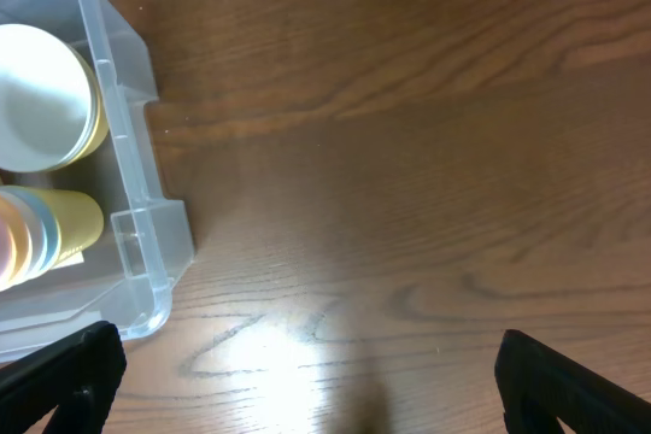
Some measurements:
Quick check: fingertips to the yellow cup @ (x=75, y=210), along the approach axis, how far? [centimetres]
24.2 cm

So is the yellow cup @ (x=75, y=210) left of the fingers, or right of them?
left

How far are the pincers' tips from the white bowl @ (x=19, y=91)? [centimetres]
37.5 cm

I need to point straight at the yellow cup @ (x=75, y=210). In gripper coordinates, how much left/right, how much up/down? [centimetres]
left: 20.4 cm, down: 6.8 cm

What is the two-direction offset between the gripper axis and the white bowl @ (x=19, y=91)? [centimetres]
left: 24.9 cm, up: 3.0 cm

